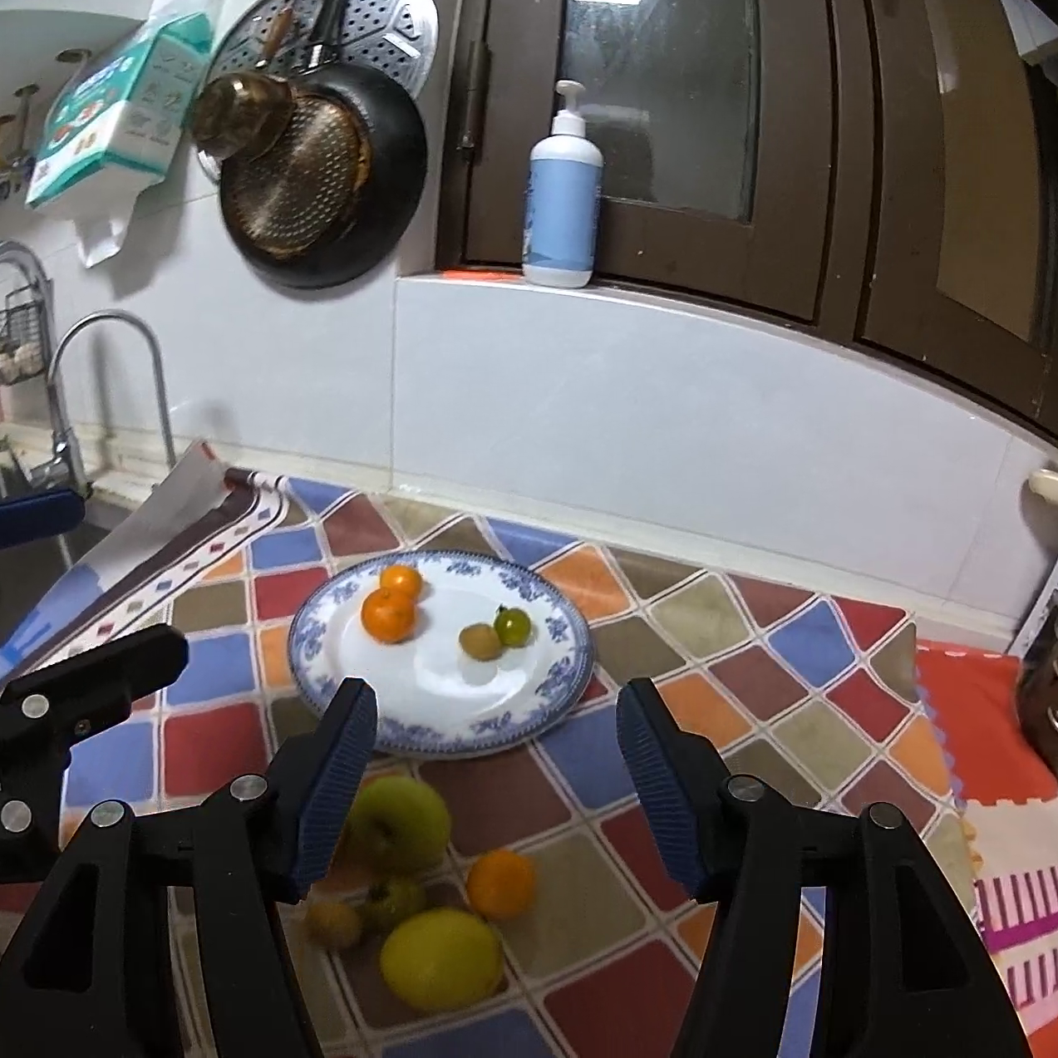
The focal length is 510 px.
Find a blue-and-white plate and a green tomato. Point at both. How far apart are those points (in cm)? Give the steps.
Blue-and-white plate: pixel (445, 703), depth ≈ 32.2 cm
Green tomato: pixel (514, 624), depth ≈ 37.0 cm
Gap in the image plane ≈ 6.5 cm
Depth gap = 37.0 - 32.2 = 4.8 cm
Distance = √(gap in the image plane² + depth gap²) = √(6.5² + 4.8²) = 8.1 cm
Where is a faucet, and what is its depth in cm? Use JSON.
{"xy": [71, 474], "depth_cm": 53.2}
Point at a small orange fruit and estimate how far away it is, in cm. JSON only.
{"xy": [499, 883], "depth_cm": 19.8}
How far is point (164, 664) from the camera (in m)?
0.108
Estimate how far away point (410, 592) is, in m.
0.397
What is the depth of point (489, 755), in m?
0.294
